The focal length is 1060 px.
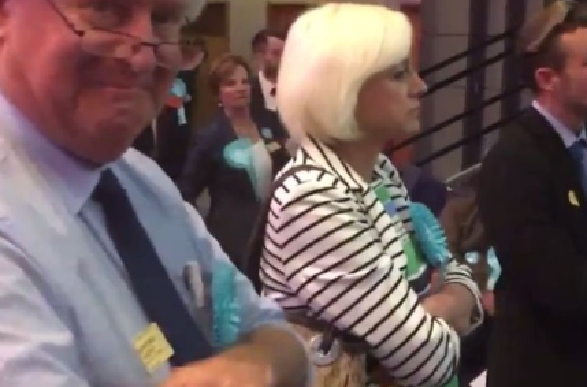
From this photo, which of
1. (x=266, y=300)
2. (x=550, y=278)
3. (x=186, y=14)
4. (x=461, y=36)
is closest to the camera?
(x=186, y=14)

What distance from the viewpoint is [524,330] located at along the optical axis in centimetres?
223

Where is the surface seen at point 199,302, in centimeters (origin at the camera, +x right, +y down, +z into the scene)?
(-10, 11, 109)

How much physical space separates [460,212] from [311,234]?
273 centimetres

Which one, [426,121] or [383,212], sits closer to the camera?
[383,212]

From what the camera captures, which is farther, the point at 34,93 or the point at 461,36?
the point at 461,36

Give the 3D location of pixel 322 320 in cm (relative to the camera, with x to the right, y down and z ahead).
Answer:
(5, 20, 166)

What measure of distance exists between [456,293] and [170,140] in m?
3.74

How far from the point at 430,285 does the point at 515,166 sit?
425 millimetres

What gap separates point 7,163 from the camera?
2.76ft

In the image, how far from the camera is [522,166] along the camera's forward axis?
2.14 meters

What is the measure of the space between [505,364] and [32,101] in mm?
1598

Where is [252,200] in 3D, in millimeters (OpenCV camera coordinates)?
(-164, 27, 4230)

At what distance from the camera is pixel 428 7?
890 centimetres

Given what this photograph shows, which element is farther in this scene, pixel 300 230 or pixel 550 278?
pixel 550 278

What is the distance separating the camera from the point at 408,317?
163 centimetres

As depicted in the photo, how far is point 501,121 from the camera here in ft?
22.2

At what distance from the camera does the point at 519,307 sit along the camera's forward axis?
7.37ft

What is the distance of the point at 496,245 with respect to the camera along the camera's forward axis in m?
2.18

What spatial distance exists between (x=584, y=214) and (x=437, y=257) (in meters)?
0.47

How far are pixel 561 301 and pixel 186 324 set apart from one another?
1280 mm

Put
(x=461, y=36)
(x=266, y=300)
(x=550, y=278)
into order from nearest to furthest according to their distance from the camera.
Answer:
(x=266, y=300) < (x=550, y=278) < (x=461, y=36)

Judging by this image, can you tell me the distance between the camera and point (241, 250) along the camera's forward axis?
13.3 feet
